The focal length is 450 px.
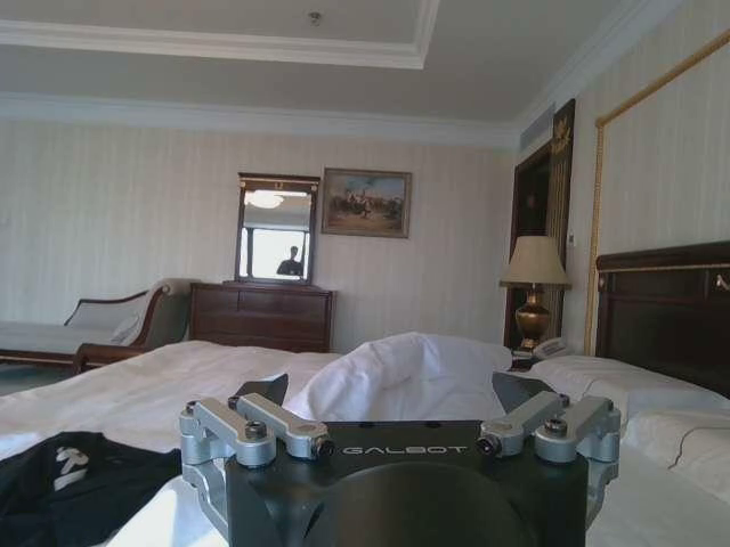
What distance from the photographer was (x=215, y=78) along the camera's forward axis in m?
3.501

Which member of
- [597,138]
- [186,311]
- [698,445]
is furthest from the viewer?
[186,311]

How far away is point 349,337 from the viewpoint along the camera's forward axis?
13.582ft

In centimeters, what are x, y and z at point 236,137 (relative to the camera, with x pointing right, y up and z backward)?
(-120.0, 132.1, -414.2)

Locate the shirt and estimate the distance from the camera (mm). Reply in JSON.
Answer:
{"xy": [70, 484], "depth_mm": 678}

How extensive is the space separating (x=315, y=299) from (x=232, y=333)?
73.1cm

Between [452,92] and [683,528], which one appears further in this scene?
[452,92]

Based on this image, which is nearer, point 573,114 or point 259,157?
point 573,114

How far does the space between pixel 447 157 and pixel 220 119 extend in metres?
2.127

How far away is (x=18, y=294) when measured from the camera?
4.142 metres

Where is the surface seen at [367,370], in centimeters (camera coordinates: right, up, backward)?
(0.2, -14.1, -69.6)

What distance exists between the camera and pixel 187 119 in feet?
13.587

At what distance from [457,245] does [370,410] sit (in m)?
3.622

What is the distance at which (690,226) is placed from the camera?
5.851 ft

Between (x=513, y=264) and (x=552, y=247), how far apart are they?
0.823ft

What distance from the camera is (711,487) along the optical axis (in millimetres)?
951

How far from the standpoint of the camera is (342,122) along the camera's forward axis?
413.9 cm

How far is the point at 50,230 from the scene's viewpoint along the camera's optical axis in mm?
4145
